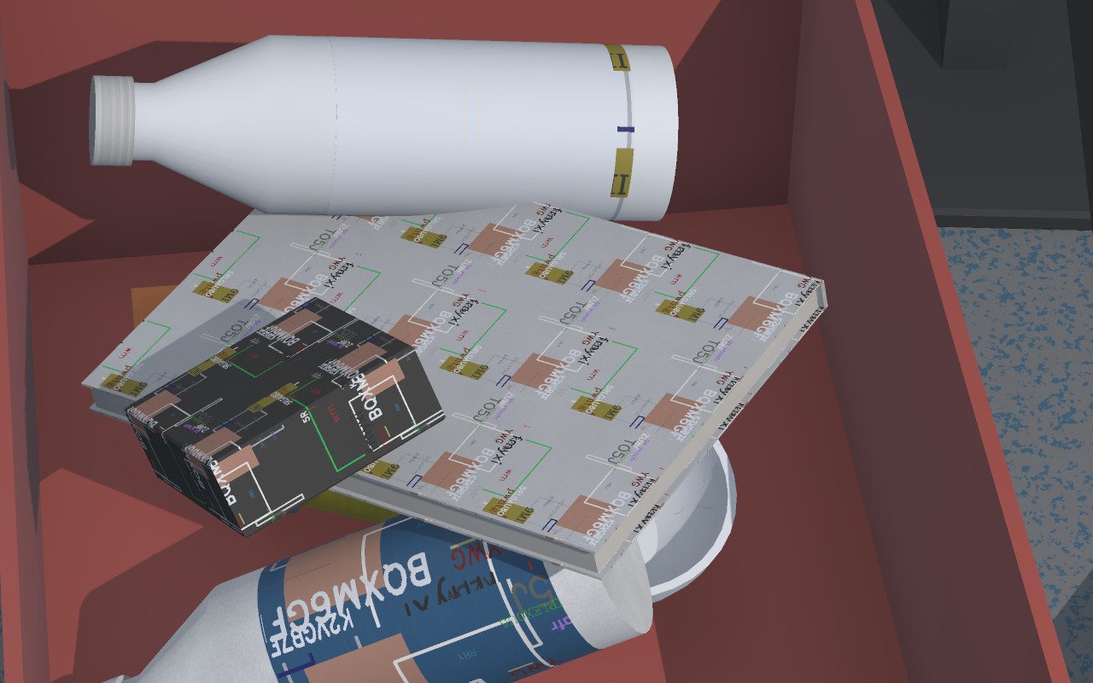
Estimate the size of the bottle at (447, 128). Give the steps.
Real span ≈ 19.6 cm
Edge pixels: (89, 119), (677, 134)
Span in the image = sqrt((677 - 89)^2 + (134 - 119)^2) = 588 px
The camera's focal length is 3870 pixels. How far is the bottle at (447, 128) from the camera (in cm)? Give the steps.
Distance = focal length * real span / span in the image = 3870 * 19.6 / 588 = 129.0 cm
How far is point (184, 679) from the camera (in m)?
1.247
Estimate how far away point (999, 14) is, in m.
1.510
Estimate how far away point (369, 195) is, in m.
1.293
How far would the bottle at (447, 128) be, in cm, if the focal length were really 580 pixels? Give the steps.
Distance = focal length * real span / span in the image = 580 * 19.6 / 588 = 19.3 cm
